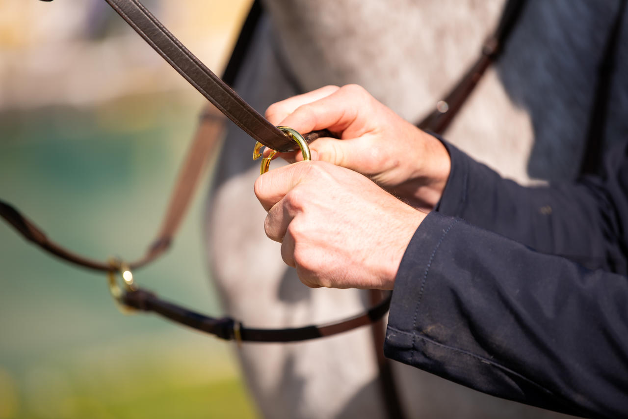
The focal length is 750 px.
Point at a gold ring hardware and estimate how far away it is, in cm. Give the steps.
Location: (273, 152)
Edges: (253, 159), (304, 139)
Span in pixels = sqrt((304 - 253)**2 + (159 - 139)**2) = 55 px
Real span ~ 4.0 cm
Depth = focal length * real span / span in pixels = 750 * 4.0 / 55 = 54.5 cm
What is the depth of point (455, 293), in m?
0.510
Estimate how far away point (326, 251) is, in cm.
51.1
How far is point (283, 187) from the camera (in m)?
0.533
